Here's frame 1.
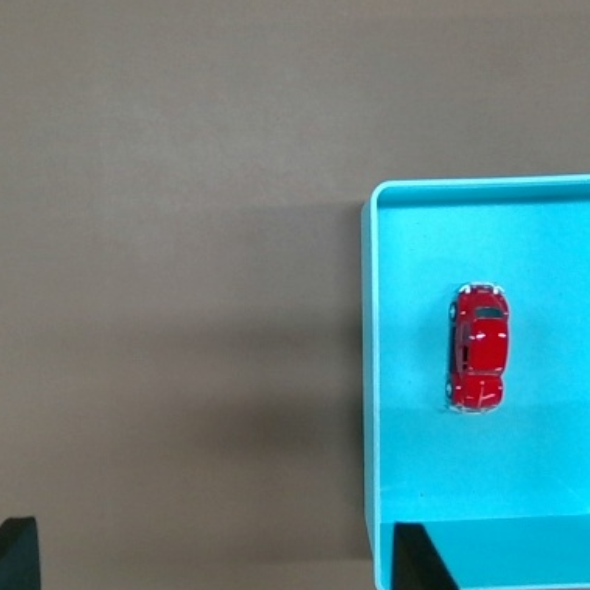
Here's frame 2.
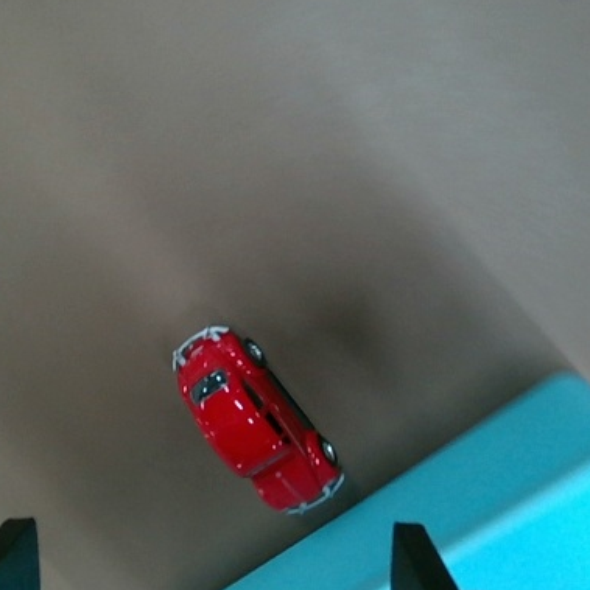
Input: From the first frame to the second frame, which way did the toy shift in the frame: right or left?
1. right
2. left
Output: 2
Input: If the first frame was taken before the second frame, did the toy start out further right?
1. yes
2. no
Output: 1
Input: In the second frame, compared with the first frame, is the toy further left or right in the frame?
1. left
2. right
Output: 1
